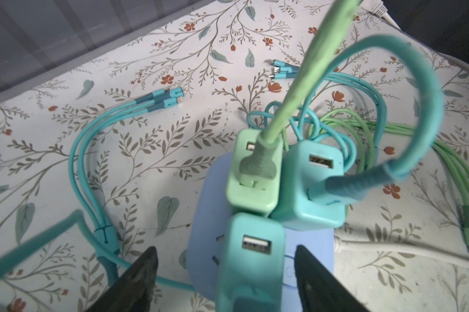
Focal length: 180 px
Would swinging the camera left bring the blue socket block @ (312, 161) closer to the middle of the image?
No
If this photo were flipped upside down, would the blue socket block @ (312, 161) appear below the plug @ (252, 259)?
Yes
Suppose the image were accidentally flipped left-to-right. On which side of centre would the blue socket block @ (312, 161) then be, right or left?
Left
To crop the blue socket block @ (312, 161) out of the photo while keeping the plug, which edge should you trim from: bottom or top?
Top
